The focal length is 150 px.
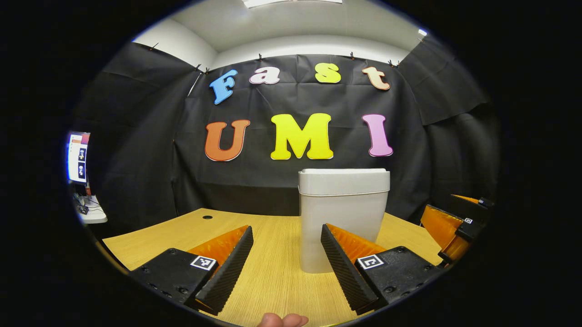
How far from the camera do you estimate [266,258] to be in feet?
1.13

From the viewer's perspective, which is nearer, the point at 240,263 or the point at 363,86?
the point at 240,263

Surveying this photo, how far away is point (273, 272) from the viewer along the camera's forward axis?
0.28 metres

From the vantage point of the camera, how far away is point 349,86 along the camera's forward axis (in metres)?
0.84

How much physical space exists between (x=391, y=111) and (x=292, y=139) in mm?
712

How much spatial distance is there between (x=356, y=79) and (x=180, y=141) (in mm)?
1380

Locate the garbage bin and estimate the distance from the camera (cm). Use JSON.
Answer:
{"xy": [338, 218], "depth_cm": 25.1}

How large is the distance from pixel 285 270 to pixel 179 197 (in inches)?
35.85

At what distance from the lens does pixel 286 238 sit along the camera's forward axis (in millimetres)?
490

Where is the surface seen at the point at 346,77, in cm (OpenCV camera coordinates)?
(44.0, -78.2, 85.5)

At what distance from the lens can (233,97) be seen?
88.9cm

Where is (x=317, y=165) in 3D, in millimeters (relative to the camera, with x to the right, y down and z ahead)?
(167, -9, 838)

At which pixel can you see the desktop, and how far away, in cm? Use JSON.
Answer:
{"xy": [277, 272], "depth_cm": 27.7}

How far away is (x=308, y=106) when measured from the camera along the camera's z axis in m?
0.87

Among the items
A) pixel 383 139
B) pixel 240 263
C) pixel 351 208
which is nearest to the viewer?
pixel 240 263

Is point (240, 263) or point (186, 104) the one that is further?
point (186, 104)

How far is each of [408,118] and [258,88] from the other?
1.09 m

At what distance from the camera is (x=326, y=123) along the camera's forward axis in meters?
0.85

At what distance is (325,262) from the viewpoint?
0.26m
